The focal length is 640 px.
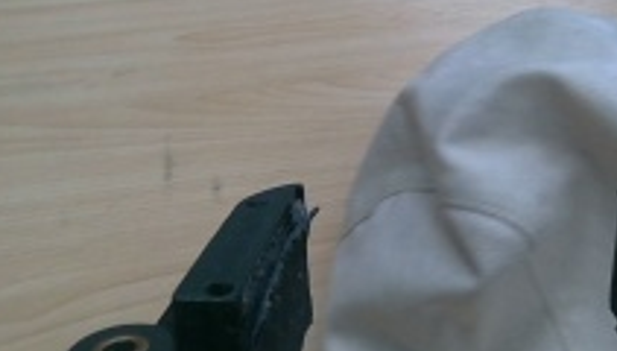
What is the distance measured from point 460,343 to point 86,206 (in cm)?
17.7

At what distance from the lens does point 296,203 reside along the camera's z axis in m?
0.099

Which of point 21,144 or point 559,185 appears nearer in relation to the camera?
point 559,185

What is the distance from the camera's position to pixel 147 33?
374mm

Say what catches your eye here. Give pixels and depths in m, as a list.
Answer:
- cream flat cap (565, 285): 0.178 m

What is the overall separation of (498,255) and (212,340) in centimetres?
11.7

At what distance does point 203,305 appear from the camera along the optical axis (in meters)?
0.072

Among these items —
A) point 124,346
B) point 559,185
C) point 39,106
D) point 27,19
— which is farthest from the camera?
point 27,19

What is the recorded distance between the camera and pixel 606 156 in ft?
0.536

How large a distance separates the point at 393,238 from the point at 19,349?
5.70 inches

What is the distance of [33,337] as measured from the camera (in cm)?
24.5

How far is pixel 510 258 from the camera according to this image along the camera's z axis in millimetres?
170

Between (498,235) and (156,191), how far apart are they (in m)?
0.170

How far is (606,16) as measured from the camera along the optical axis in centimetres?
38.4

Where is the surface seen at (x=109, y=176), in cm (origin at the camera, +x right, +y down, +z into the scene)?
(-8.7, 0.1, 29.8)

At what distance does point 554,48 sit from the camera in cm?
17.8

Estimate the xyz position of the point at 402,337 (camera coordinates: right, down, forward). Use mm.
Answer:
(29, 50, 193)

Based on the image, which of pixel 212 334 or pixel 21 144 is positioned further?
pixel 21 144
